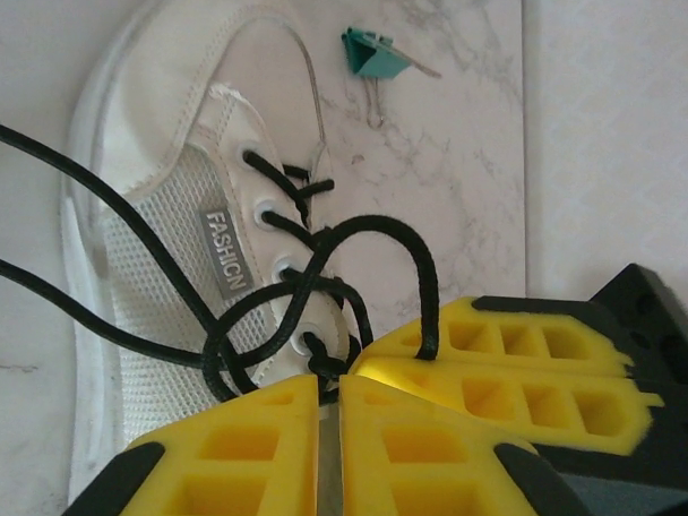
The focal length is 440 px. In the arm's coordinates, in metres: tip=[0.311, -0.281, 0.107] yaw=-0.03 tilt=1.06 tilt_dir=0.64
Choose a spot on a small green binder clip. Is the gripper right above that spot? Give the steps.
Small green binder clip: at (371, 56)
Spot straight below the gripper: (229, 378)
Error right in the picture ≈ 0.144 m
Error up in the picture ≈ 0.162 m
Picture right, in the arm's axes = (cos(yaw), sin(yaw)) = (cos(-0.03), sin(-0.03)) = (1.000, -0.030)
Picture up, in the arm's axes = (-sin(yaw), cos(yaw)) = (0.030, 1.000)
Move = error right × picture right + error up × picture up = 0.144 × (1.000, -0.030) + 0.162 × (0.030, 1.000) = (0.149, 0.158) m
Goal = tip + move = (0.311, -0.281) + (0.149, 0.158) = (0.460, -0.123) m
Length of the move = √(0.149² + 0.158²) = 0.217 m
Lined up (within 0.02 m)? 0.217 ≥ 0.02, so no
